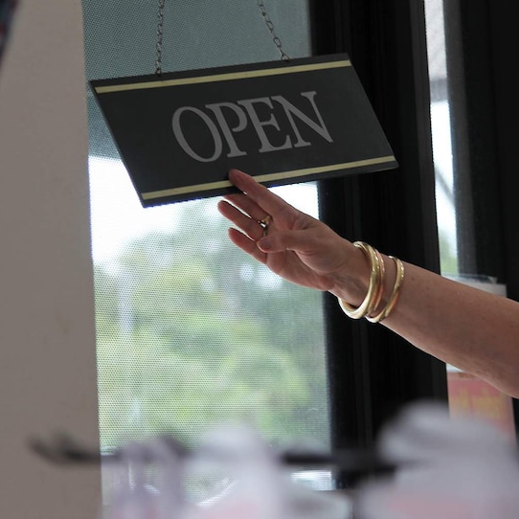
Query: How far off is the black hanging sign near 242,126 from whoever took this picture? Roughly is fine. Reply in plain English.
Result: It's about 168 cm away.
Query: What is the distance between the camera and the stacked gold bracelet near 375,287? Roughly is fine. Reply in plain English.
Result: Estimated at 186 cm.
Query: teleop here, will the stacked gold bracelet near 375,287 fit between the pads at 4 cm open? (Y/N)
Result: N
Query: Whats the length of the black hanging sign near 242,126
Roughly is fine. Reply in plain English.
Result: I'd put the black hanging sign near 242,126 at 26 cm.
